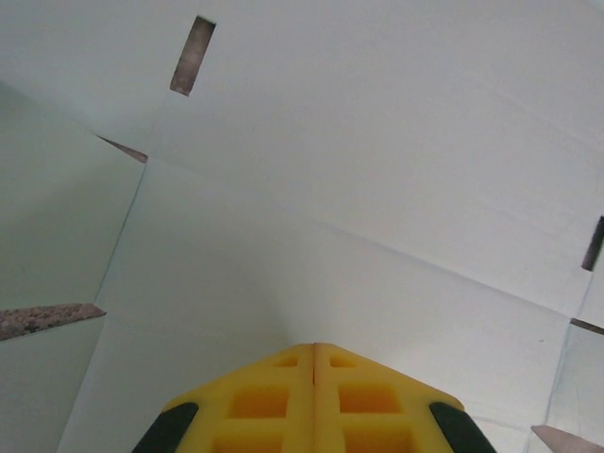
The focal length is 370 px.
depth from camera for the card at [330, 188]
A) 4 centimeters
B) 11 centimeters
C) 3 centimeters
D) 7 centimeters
B
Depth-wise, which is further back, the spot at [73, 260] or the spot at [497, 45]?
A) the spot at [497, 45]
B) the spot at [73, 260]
A
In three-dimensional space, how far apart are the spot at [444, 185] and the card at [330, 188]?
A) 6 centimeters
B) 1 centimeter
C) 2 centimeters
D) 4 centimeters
D
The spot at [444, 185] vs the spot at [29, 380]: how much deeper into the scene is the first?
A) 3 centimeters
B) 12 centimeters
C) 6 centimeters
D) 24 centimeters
A
